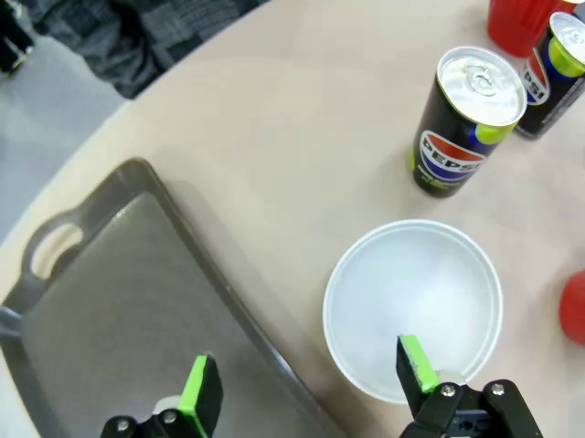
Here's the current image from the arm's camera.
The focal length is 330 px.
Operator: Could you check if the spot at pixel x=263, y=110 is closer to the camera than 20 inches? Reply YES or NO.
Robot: YES.
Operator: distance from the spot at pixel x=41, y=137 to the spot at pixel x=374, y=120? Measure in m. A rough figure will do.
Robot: 1.69 meters.
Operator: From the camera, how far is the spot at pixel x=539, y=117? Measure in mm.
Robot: 218 millimeters.
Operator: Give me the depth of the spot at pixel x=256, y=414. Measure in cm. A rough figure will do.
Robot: 22 centimeters.
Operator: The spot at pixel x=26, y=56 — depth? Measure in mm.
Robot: 1494 millimeters.
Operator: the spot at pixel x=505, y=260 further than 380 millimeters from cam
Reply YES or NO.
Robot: NO.
